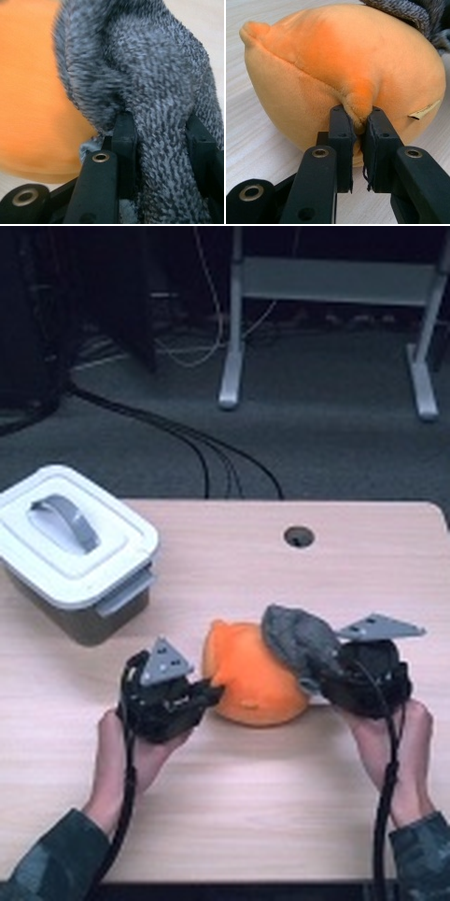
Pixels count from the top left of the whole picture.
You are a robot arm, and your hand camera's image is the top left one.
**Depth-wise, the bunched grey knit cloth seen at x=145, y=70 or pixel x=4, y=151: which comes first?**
Should be the bunched grey knit cloth seen at x=145, y=70.

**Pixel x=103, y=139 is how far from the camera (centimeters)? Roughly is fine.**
Its depth is about 9 cm.

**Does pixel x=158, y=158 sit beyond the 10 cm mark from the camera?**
No.

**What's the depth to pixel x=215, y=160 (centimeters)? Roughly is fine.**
About 7 cm.

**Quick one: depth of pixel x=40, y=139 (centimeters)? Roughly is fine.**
I'd estimate 10 cm.

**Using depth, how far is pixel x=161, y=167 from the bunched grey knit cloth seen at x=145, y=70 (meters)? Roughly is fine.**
Around 0.04 m.

